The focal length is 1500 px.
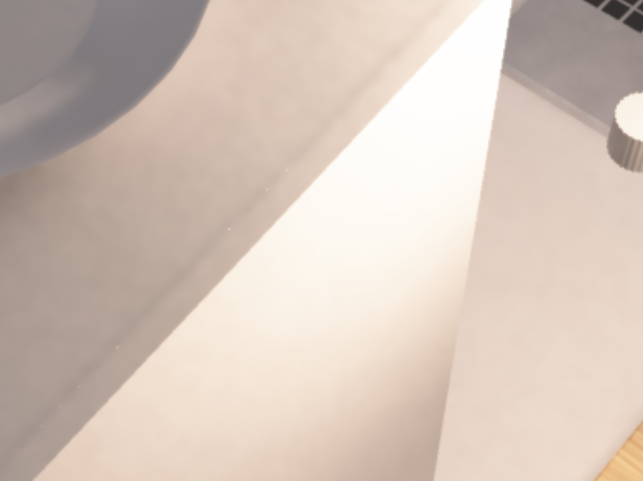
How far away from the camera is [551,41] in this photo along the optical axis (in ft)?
3.605

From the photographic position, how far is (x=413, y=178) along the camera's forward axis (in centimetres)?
56.3

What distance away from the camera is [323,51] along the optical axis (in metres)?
0.512

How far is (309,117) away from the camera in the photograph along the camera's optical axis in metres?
0.496

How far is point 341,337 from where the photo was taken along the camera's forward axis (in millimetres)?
594

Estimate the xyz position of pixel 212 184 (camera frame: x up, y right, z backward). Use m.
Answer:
(0.018, -0.035, -0.481)

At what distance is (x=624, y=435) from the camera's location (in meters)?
0.937

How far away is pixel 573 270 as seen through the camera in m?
1.004

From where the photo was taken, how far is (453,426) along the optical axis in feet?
3.085

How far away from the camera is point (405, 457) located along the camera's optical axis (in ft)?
2.632
